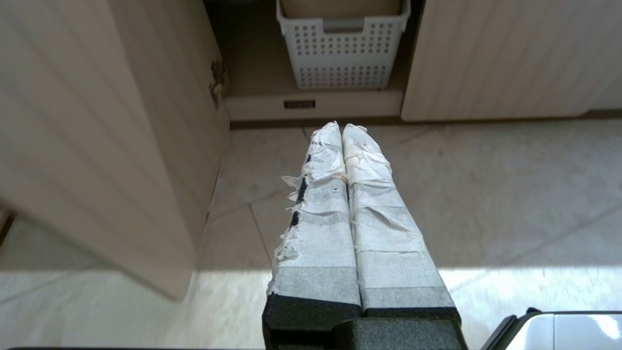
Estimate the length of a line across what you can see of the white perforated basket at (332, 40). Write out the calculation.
True size ≈ 24.0 cm
Opposite edges: (287, 50), (405, 25)
Apparent size = √((405 - 287)² + (50 - 25)²) = 121 px
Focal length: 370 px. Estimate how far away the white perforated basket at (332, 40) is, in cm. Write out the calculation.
Distance = focal length · true size / apparent size = 370 · 24.0 / 121 = 73.4 cm
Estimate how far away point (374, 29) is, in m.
0.71
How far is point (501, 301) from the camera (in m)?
0.66
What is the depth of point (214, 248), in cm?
75.2
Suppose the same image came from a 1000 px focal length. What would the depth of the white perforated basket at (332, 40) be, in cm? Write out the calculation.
Distance = focal length · true size / apparent size = 1000 · 24.0 / 121 = 198.3 cm
